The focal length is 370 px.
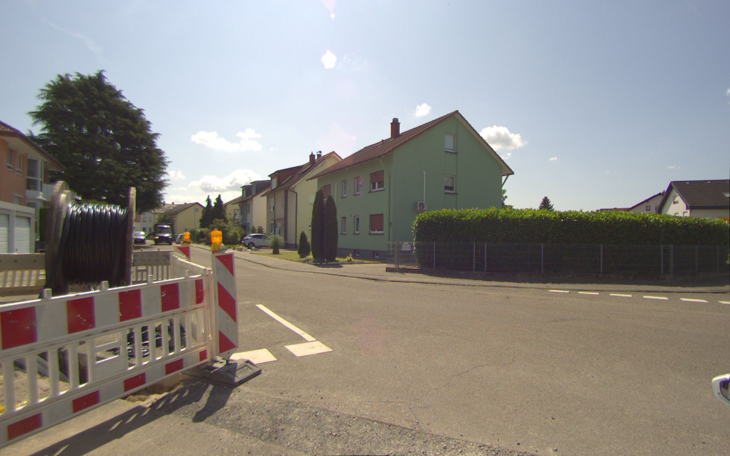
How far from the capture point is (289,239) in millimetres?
39961

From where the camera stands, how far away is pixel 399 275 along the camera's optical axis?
13412mm

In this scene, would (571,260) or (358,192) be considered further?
(358,192)

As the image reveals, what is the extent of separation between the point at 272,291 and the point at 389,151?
629 inches

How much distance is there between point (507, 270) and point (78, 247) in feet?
42.1

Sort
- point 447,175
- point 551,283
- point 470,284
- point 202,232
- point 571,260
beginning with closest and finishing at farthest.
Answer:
1. point 470,284
2. point 551,283
3. point 571,260
4. point 447,175
5. point 202,232

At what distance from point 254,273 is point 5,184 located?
67.1ft

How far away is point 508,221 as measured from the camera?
47.0 ft

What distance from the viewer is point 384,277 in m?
13.6

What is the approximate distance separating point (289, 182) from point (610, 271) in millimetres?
30731

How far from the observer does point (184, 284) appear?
160 inches

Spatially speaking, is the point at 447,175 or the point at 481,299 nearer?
the point at 481,299

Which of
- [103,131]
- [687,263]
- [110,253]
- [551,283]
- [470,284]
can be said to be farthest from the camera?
[103,131]

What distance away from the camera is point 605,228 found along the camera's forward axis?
14.2m

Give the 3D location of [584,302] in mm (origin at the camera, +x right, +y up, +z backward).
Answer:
(4711, -1494, -8143)

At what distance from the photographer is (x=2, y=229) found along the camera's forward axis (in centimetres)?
1408

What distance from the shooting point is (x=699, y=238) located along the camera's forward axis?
51.8 ft

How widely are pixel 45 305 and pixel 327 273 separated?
820 centimetres

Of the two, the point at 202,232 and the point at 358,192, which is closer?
the point at 358,192

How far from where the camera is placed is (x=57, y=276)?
7.27 m

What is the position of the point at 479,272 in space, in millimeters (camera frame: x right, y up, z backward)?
(4182, -1491, -14026)

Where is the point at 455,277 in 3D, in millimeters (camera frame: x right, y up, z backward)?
(3061, -1564, -13052)

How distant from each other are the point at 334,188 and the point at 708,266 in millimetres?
22657
